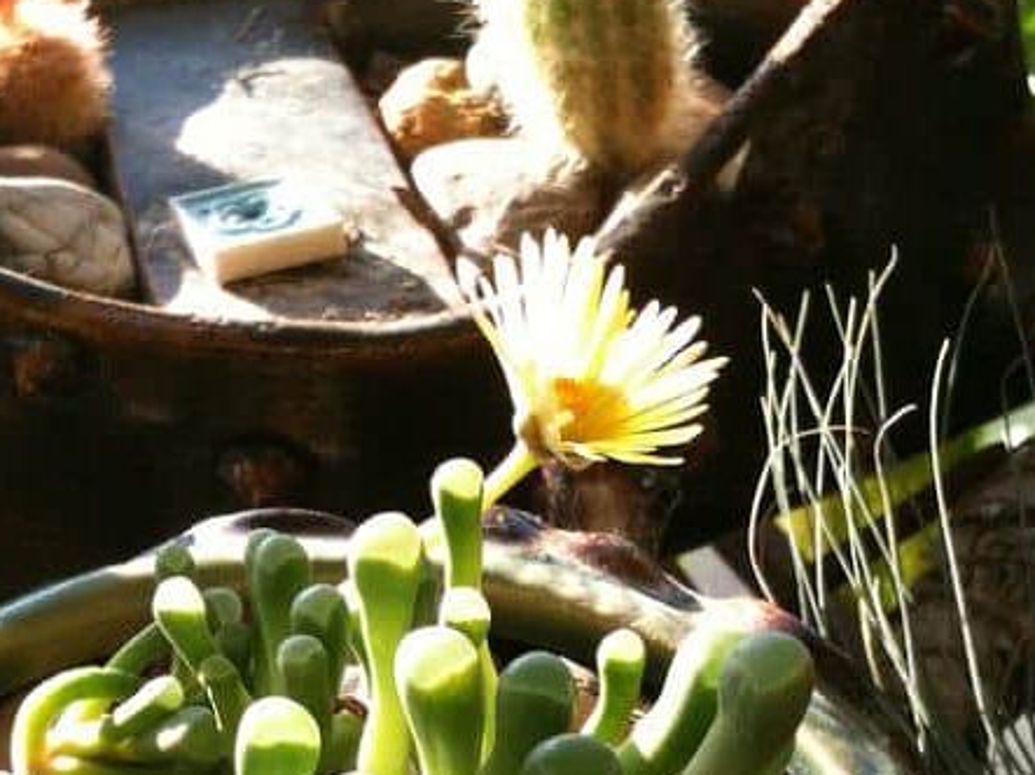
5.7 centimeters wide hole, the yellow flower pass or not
Yes.

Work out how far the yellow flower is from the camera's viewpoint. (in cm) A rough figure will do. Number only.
50

